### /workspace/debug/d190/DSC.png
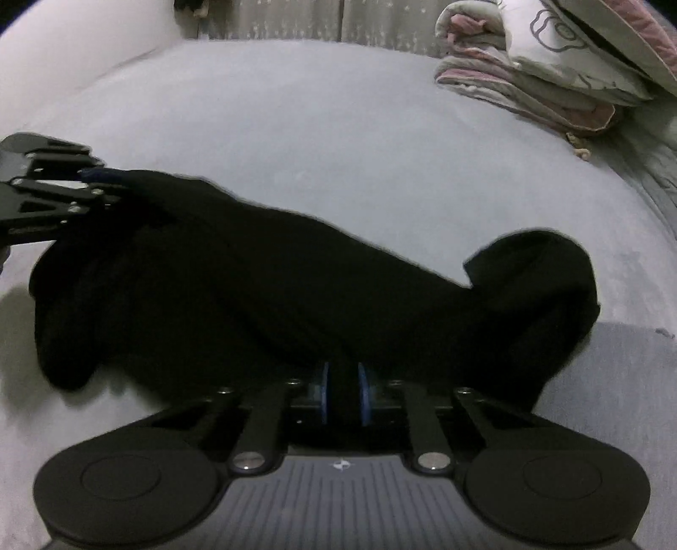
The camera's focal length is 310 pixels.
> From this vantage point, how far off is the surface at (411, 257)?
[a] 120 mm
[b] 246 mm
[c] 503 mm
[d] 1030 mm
[b]
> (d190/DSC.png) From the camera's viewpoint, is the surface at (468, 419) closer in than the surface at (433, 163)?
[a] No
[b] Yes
[b]
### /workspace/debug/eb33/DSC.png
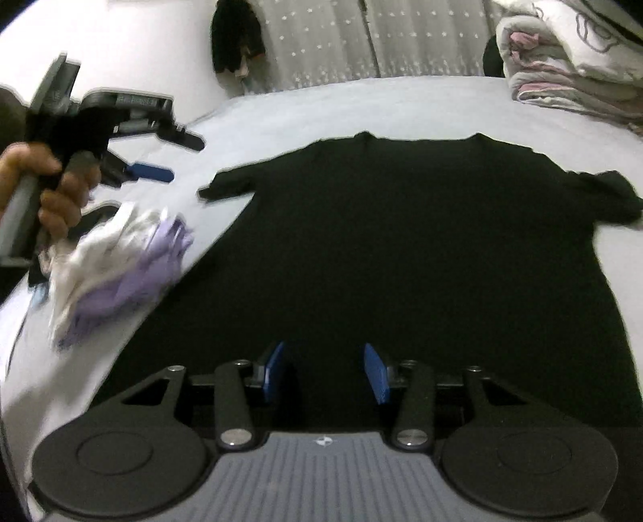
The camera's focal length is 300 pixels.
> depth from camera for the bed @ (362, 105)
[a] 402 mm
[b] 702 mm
[b]
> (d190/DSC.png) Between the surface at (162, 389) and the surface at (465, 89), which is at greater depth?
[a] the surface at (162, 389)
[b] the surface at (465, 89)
[b]
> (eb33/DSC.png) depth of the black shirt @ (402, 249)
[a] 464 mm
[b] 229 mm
[b]
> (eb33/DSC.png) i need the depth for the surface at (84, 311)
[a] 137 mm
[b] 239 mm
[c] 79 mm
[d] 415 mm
[b]
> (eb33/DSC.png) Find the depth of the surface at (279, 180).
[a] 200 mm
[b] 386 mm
[b]
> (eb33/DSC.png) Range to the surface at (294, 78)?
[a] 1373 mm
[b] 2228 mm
[b]
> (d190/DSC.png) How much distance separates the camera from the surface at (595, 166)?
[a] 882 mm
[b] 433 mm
[b]
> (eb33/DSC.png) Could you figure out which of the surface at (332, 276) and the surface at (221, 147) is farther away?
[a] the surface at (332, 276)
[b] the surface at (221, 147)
[b]
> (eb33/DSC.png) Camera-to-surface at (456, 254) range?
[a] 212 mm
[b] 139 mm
[a]
